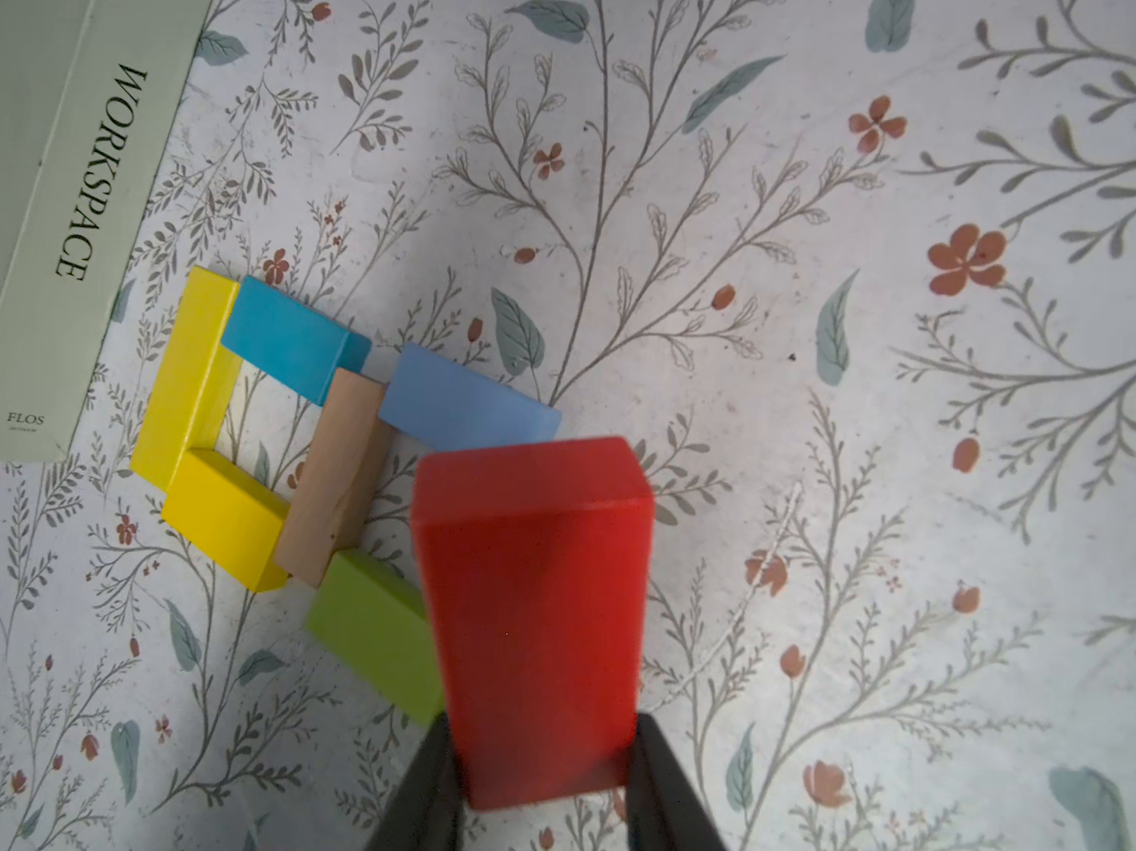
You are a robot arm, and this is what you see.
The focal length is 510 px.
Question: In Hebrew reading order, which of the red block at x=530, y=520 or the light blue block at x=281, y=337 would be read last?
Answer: The light blue block

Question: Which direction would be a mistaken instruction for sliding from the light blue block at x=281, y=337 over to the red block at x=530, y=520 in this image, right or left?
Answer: Left

